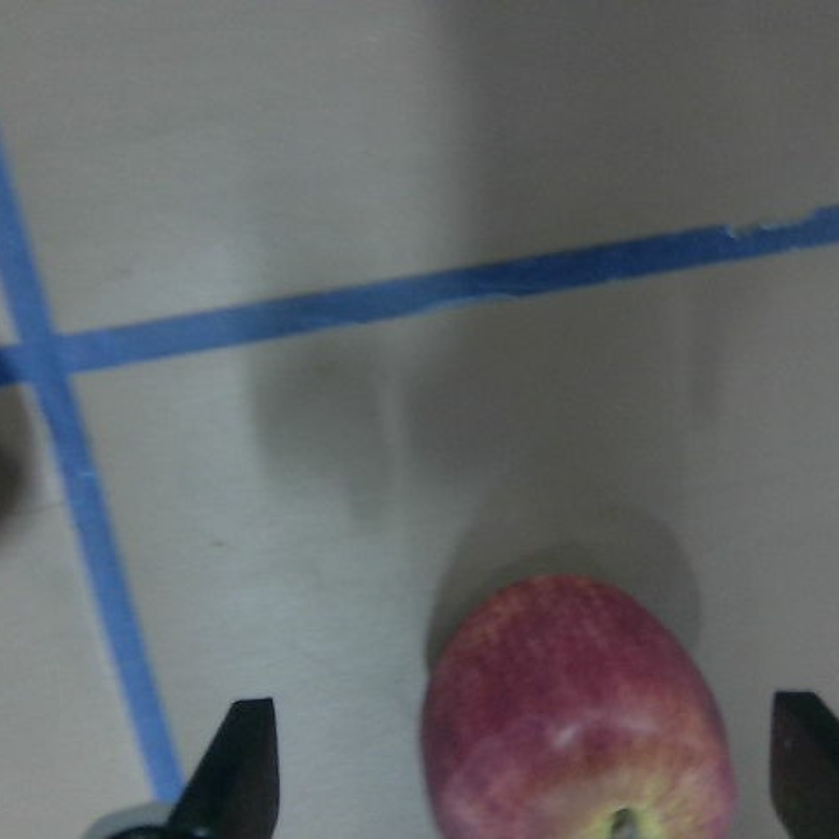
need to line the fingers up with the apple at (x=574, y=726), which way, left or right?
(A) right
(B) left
(A) right
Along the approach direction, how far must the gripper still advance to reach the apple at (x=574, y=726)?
10 millimetres
